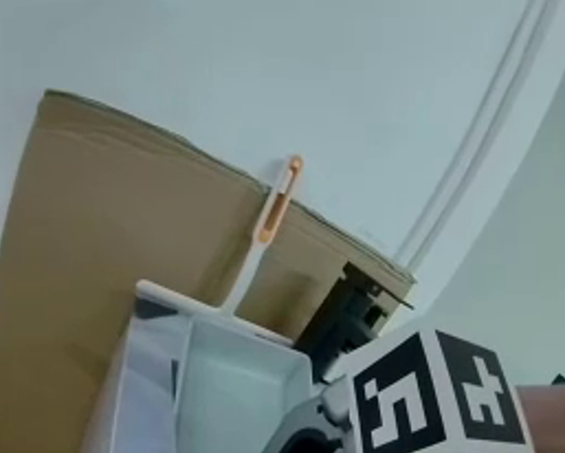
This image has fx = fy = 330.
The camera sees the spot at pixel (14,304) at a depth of 38 cm.
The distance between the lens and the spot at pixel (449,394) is 12 cm.
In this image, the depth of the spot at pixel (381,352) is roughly 16 cm.
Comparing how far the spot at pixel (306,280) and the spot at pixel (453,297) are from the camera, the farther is the spot at pixel (453,297).
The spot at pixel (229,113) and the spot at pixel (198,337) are 29 cm apart.
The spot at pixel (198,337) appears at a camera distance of 33 cm.
